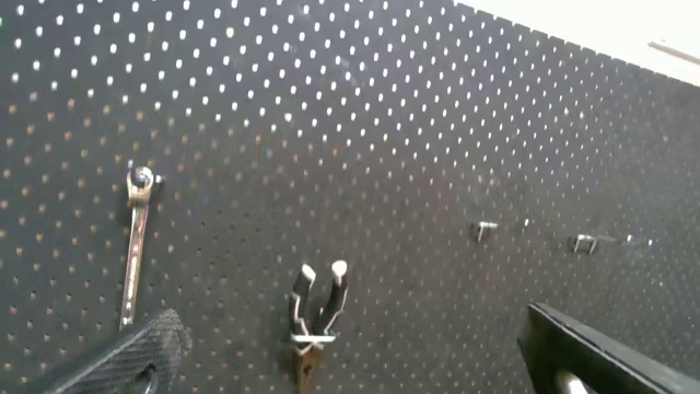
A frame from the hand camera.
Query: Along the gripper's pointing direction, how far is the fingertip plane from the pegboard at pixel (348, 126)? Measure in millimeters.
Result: around 283 millimeters
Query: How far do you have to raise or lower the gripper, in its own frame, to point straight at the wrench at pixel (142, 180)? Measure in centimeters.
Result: 5 centimeters down
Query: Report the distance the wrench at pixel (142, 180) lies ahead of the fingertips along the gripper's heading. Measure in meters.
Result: around 0.21 meters
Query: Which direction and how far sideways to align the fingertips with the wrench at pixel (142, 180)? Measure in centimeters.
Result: 19 centimeters left
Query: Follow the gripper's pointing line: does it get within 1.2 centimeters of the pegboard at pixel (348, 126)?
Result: no
